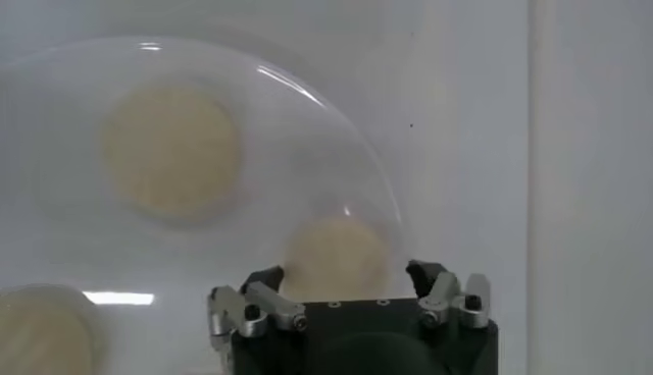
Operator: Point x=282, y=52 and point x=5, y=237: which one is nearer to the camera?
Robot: point x=5, y=237
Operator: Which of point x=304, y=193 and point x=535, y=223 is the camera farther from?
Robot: point x=535, y=223
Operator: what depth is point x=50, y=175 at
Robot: 19.9 cm
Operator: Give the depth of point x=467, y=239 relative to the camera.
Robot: 32.3 cm
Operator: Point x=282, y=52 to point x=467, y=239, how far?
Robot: 23.9 cm
